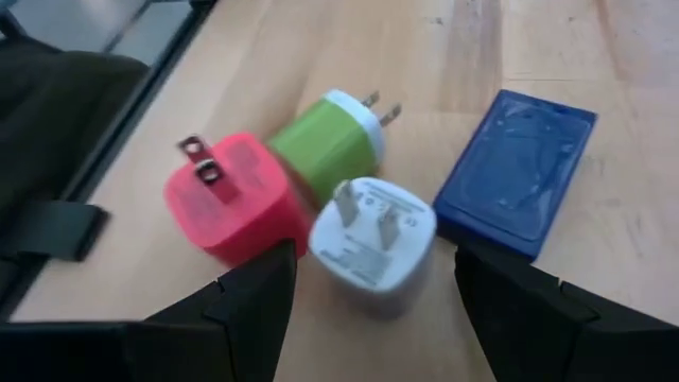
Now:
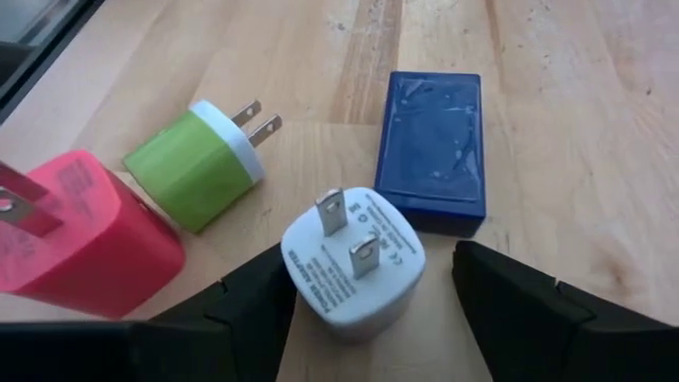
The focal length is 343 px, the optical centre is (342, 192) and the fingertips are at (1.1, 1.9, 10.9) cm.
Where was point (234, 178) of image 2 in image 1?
[364, 158]
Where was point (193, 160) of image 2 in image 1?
[333, 141]
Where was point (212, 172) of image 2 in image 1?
[349, 151]
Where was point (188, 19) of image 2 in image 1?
[289, 19]
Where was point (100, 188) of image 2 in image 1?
[266, 166]
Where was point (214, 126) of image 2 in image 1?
[349, 110]
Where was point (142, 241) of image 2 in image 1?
[295, 214]
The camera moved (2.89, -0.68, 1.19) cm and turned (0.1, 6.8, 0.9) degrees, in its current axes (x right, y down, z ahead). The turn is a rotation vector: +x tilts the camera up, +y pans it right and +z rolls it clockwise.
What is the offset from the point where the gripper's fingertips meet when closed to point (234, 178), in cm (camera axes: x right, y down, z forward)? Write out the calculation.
In image 1: (364, 158)
Lens distortion: small
Corrected for the turn = (364, 158) rotated by (-0.1, -6.8, -0.9) degrees = (323, 159)
Parallax in x = 323 − 234 = 89 px
Pixels from centre = 323 − 342 = -19 px
Depth = (focal length × move right − pixels from centre × move ahead) / parallax = (343 × 2.89 − (-19) × 1.19) / 89 = (991.27 − (-22.61)) / 89 = 1013.88 / 89 = 11.4 cm
Right of the camera = (x − centre x) × depth / focal length = (234 − 342) × 11.4 / 343 = -3.6 cm
Down from the camera = (y − centre y) × depth / focal length = (178 − 192) × 11.4 / 343 = -0.5 cm
Offset = (right, down, depth) − fingertips = (-3.6, -0.5, 11.4) − (1.1, 1.9, 10.9) = (-4.7, -2.4, 0.5) cm
Would closing now pinch that exact spot? no
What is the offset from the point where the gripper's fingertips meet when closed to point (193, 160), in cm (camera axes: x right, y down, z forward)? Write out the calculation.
In image 1: (333, 141)
Lens distortion: small
Corrected for the turn = (333, 141) rotated by (-0.1, -6.8, -0.9) degrees = (291, 142)
Parallax in x = 291 − 193 = 98 px
Pixels from centre = 291 − 342 = -51 px
Depth = (focal length × move right − pixels from centre × move ahead) / parallax = (343 × 2.89 − (-51) × 1.19) / 98 = (991.27 − (-60.69)) / 98 = 1051.96 / 98 = 10.7 cm
Right of the camera = (x − centre x) × depth / focal length = (193 − 342) × 10.7 / 343 = -4.6 cm
Down from the camera = (y − centre y) × depth / focal length = (160 − 192) × 10.7 / 343 = -1.0 cm
Offset = (right, down, depth) − fingertips = (-4.6, -1.0, 10.7) − (1.1, 1.9, 10.9) = (-5.7, -2.9, -0.2) cm
Would closing now pinch that exact spot? no
